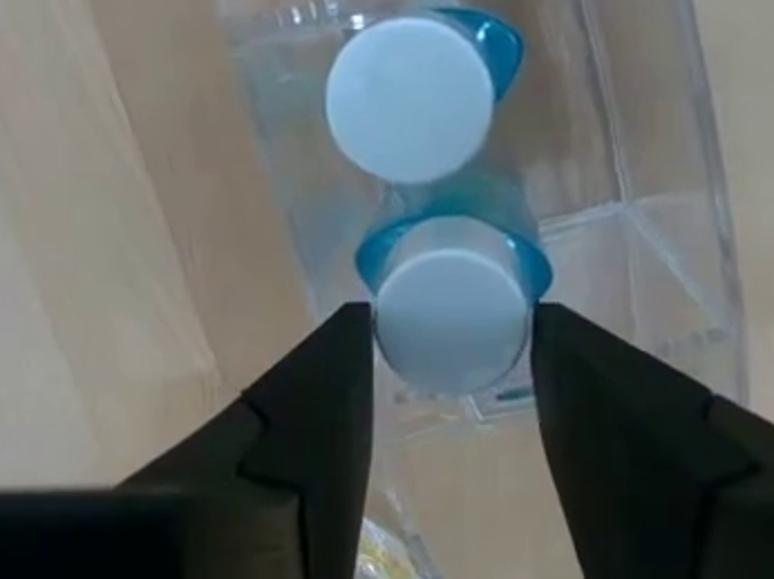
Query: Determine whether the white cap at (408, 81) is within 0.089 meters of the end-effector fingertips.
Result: yes
